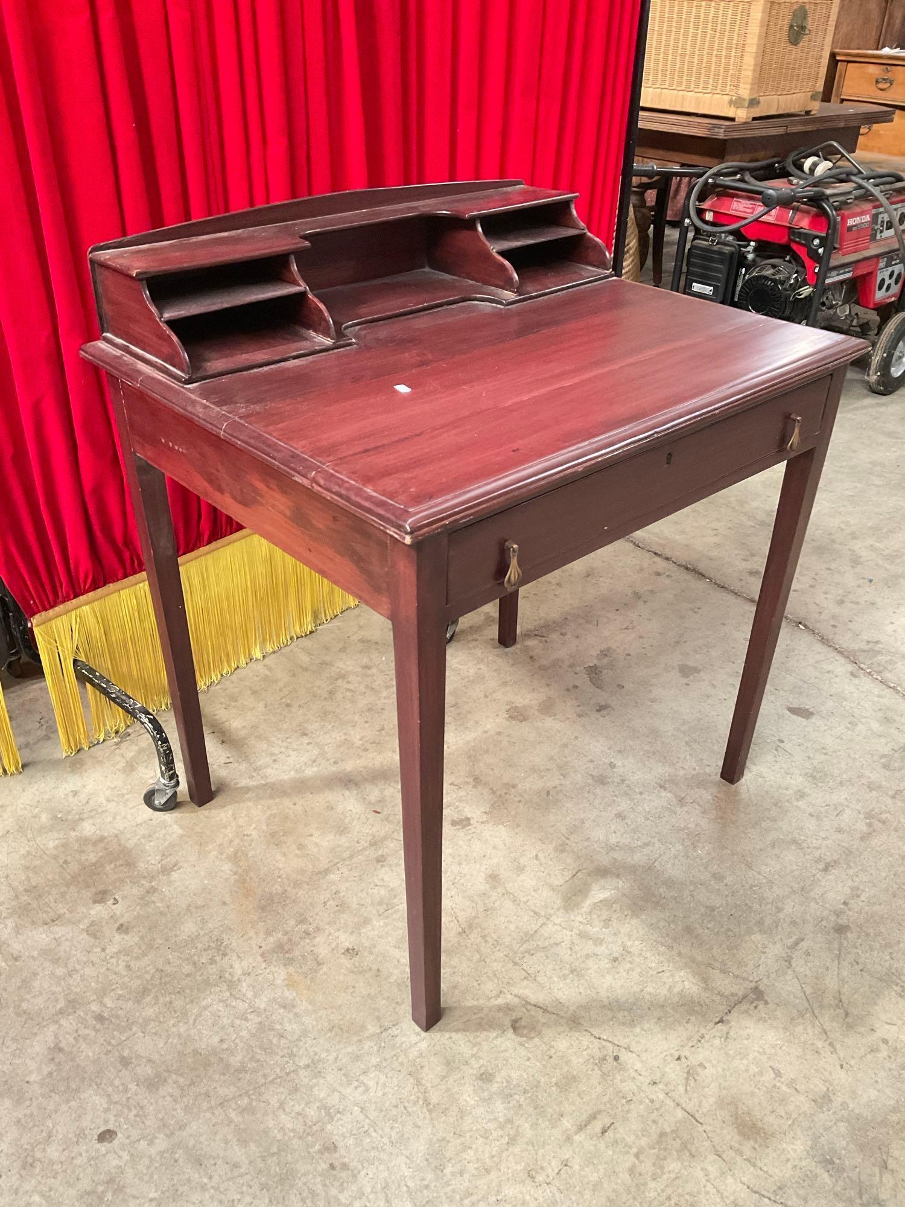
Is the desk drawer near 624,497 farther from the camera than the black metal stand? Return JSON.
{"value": false}
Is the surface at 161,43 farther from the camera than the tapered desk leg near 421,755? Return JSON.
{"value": true}
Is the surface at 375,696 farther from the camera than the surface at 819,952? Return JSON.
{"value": true}
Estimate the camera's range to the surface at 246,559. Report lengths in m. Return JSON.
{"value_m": 2.79}
